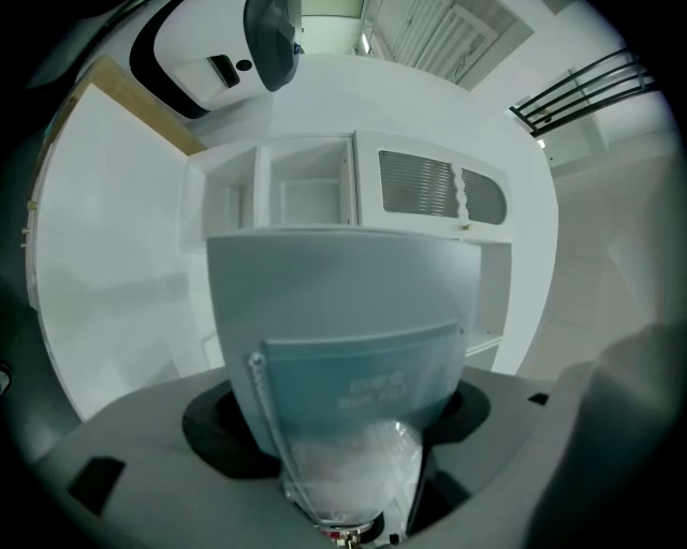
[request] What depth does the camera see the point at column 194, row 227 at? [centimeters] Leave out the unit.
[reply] 41.2
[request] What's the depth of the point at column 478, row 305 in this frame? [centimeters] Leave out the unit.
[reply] 67.5
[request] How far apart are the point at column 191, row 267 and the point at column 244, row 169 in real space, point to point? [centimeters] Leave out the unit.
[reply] 38.0
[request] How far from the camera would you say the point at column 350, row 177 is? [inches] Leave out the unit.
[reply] 15.2
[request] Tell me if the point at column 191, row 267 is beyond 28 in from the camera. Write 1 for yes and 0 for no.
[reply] 0
